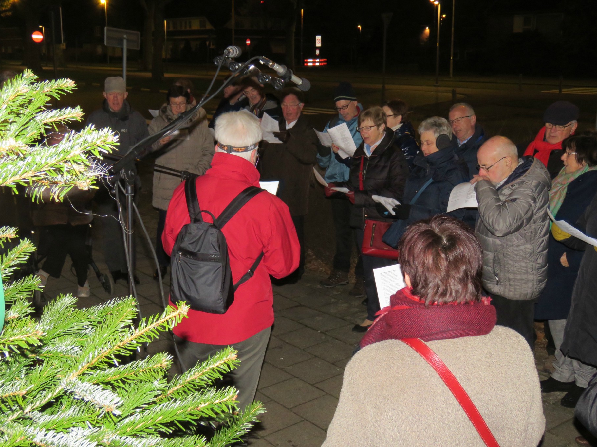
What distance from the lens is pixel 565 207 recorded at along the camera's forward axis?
4372 millimetres

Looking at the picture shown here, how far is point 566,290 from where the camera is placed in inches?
173

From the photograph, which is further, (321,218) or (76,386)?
(321,218)

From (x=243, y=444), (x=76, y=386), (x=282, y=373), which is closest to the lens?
(x=76, y=386)

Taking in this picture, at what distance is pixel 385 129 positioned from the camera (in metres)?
5.08

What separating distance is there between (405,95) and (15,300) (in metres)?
28.0

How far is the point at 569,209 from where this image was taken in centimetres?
434

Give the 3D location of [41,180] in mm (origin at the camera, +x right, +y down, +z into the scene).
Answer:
(-482, -81, 1101)

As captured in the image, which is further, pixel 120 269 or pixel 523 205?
pixel 120 269

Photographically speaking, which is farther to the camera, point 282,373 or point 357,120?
point 357,120

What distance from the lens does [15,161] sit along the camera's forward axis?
3.20 feet

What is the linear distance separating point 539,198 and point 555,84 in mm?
35626

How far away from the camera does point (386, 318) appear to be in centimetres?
188

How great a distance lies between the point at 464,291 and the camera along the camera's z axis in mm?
1889

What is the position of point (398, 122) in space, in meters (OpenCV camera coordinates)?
(1.01, -1.01, 5.84)

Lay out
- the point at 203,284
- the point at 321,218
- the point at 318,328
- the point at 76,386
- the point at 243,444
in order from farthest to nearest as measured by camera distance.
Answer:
the point at 321,218 > the point at 318,328 > the point at 243,444 > the point at 203,284 > the point at 76,386

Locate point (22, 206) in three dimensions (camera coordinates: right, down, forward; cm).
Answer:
(-271, -17, 575)

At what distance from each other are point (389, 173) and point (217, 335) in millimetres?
2501

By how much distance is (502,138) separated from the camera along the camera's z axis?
12.9 feet

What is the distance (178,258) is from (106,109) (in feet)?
11.4

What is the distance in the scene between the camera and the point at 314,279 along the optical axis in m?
6.74

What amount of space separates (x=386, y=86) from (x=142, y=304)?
1151 inches

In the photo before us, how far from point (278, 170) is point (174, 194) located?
312 centimetres
